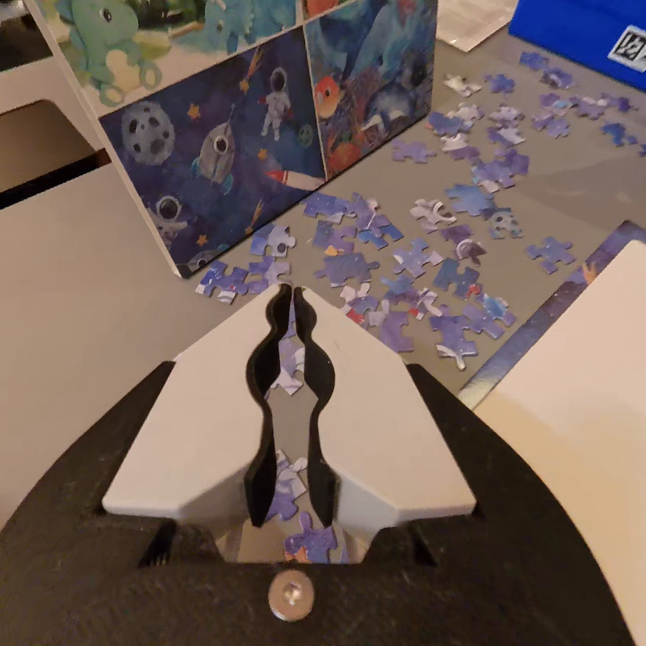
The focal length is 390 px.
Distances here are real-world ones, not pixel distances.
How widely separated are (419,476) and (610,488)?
233mm

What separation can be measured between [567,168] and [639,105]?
15.3 centimetres

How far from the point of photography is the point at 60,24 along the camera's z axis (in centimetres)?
16.7

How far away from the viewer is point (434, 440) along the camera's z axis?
0.255ft

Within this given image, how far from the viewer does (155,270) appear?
27.6 cm

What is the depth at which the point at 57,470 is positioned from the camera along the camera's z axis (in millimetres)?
66

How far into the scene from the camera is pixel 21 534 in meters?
0.057

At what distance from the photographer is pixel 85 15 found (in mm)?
173

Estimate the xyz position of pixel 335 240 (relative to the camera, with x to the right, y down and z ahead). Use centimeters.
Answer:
(0.8, -6.4, 30.7)

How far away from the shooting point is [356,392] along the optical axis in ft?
0.290

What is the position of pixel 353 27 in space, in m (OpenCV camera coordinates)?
(0.020, -0.212, 0.285)

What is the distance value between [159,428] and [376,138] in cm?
34.6

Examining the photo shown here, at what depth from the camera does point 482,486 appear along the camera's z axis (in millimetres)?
69

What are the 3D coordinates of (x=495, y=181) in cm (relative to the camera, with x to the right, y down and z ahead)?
(15.2, -12.5, 35.9)

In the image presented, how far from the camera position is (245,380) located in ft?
0.293

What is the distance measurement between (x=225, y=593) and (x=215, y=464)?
0.024 meters
